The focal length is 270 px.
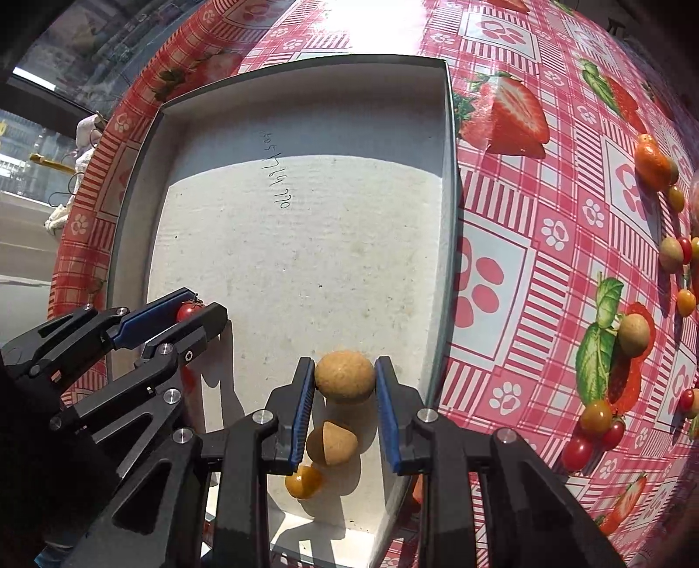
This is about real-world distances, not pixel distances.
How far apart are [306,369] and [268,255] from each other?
0.068 meters

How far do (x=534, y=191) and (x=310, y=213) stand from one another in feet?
0.424

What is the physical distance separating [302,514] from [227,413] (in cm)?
8.6

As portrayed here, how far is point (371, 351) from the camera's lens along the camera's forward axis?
12.9 cm

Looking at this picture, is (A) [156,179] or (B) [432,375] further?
(A) [156,179]

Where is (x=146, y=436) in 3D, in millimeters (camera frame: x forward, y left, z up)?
(60, 62, -44)

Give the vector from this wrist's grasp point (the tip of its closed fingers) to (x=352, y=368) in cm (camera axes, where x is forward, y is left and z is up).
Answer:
(-2.1, -0.3, 0.8)

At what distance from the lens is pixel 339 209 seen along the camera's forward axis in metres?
0.134

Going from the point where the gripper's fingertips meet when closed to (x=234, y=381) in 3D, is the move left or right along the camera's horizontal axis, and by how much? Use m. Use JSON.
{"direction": "left", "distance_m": 0.066}

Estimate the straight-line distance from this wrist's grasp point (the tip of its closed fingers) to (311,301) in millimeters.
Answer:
40

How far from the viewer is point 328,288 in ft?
0.441

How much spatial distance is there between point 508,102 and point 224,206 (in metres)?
0.201

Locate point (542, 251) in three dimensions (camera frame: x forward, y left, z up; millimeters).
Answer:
(114, -107, 25)

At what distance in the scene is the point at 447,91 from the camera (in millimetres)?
105

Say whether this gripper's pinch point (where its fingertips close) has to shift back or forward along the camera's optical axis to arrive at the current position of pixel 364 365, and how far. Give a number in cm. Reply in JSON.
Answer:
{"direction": "back", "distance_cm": 1.9}

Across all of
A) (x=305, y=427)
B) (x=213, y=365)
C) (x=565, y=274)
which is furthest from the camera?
(x=213, y=365)

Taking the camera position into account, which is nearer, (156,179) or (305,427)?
(305,427)

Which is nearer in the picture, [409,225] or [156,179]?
[409,225]

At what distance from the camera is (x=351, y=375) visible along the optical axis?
0.106 metres

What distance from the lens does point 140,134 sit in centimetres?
15.3

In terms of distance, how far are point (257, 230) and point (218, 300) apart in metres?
0.048

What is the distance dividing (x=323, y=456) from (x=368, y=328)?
66 millimetres

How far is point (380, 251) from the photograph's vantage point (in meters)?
0.129

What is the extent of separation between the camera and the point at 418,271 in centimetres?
12.6

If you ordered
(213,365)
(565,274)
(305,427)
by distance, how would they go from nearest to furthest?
(305,427), (565,274), (213,365)

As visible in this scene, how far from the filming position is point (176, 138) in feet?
0.513

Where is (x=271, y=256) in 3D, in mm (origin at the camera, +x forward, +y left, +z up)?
(142, 39, 23)
